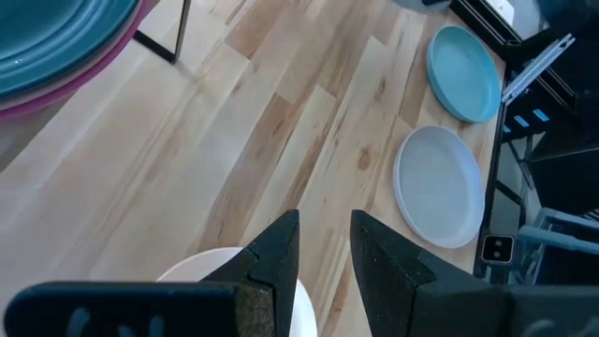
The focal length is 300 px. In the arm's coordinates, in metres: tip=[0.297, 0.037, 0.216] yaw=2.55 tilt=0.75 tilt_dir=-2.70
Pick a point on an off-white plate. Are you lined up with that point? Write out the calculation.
Off-white plate: at (437, 181)
Spot straight below the gripper: (215, 245)
Offset right in the image ~ 0.334 m
Offset up in the image ~ 0.104 m
Image right, in the arm's axes = (cos(yaw), sin(yaw)) = (cos(2.55), sin(2.55)) = (-0.830, 0.558)
Image up, in the arm's axes = (-sin(yaw), cos(yaw)) = (-0.558, -0.830)
Move = offset right * image right + offset up * image up = 0.334 * (-0.830, 0.558) + 0.104 * (-0.558, -0.830) = (-0.335, 0.100) m
Target = tip + move = (0.297, 0.037) + (-0.335, 0.100) = (-0.038, 0.137) m
Distance to move = sqrt((-0.335)**2 + 0.100**2) = 0.350 m
Lined up (within 0.02 m)? 0.350 >= 0.02, so no
